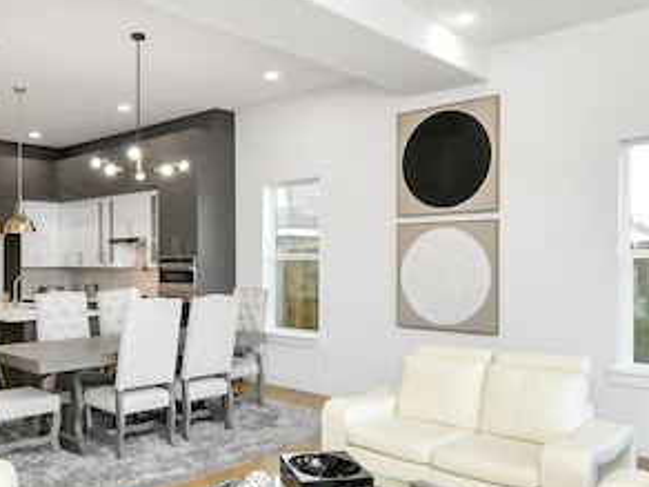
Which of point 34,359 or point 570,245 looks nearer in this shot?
point 34,359

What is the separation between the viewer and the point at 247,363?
5888mm

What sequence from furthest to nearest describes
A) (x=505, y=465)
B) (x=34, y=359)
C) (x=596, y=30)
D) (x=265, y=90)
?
(x=265, y=90) → (x=596, y=30) → (x=34, y=359) → (x=505, y=465)

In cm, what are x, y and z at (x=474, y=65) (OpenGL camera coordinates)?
(112, 134, -531)

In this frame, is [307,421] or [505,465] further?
[307,421]

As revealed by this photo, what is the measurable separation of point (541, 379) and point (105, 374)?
3.32 metres

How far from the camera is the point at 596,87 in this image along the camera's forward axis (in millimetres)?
4973

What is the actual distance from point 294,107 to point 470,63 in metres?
2.13

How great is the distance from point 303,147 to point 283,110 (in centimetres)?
51

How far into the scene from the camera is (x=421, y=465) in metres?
3.48

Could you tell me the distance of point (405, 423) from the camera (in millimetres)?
3892

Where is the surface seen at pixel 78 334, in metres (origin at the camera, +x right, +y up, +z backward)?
(-2.14, -0.79, -5.53)

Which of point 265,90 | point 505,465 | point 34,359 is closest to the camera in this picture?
point 505,465

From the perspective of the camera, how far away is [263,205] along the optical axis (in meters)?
7.09

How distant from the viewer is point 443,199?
5.70 metres

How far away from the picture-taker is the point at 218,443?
15.4 feet

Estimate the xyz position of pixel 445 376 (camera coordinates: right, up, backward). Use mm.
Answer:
(697, -795, -3978)

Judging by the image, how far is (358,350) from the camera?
6.25m

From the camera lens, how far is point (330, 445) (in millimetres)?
3901

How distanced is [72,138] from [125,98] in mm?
2244

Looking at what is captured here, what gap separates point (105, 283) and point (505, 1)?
6.35 m

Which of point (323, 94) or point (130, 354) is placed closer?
point (130, 354)

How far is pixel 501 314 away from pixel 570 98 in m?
1.67
